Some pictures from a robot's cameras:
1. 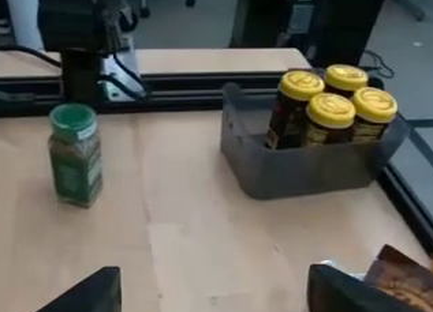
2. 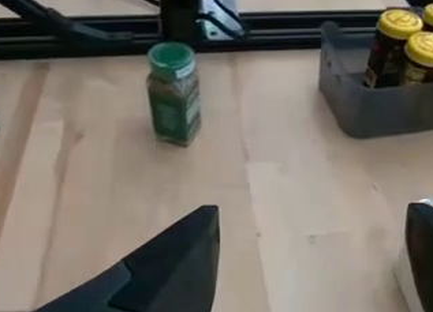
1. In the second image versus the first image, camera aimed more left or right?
Left
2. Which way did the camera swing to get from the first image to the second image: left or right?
Left
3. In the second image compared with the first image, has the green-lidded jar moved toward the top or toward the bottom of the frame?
Toward the top
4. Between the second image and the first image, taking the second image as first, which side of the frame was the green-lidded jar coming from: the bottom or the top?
The top
